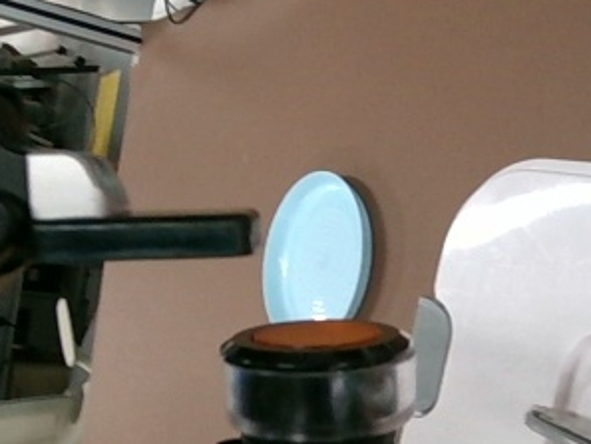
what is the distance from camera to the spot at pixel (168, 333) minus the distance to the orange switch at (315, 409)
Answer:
Roughly 99.6 cm
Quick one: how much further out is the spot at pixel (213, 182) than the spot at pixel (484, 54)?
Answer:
Roughly 42.0 cm
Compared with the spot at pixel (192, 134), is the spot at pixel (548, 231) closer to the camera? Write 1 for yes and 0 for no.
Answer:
1
